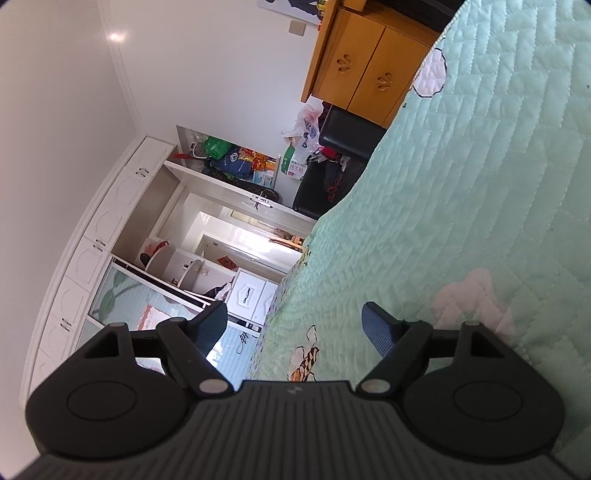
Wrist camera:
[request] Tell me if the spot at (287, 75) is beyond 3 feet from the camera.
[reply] Yes
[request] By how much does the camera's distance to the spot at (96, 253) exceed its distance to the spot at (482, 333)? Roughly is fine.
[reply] 7 feet
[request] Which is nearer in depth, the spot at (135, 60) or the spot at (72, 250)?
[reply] The spot at (135, 60)
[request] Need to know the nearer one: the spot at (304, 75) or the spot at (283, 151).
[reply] The spot at (304, 75)
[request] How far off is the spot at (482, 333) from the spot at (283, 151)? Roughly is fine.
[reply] 7 feet
